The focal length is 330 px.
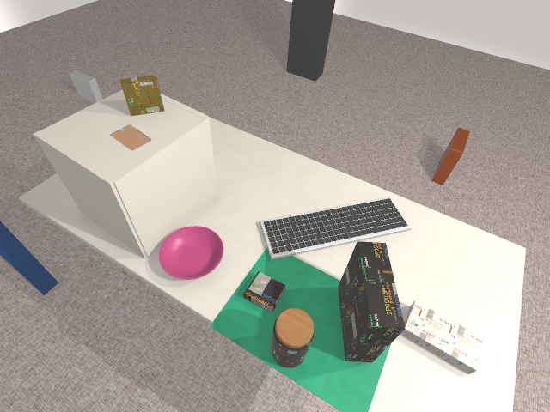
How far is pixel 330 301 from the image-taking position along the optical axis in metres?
0.823

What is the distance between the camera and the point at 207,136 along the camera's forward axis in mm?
852

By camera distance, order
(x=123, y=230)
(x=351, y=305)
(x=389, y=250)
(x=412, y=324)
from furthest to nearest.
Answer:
(x=389, y=250) → (x=123, y=230) → (x=412, y=324) → (x=351, y=305)

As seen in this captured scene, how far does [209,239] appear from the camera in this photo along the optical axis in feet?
2.973

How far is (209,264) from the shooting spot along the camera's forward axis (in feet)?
2.843

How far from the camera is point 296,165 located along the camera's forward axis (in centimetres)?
115.0

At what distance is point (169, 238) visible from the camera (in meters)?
0.881

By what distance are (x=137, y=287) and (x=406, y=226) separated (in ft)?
4.782

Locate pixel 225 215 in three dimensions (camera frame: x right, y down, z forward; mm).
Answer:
(-149, 30, 986)

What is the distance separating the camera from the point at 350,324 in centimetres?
71.0

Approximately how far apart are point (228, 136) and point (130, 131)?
500mm

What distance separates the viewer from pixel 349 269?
2.443ft

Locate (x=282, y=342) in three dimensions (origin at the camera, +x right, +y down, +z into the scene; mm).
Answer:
(14, 257, 618)

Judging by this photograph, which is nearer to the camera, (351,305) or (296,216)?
(351,305)

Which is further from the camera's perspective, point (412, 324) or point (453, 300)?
point (453, 300)

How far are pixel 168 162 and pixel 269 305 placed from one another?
0.413 metres

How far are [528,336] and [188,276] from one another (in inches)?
73.70
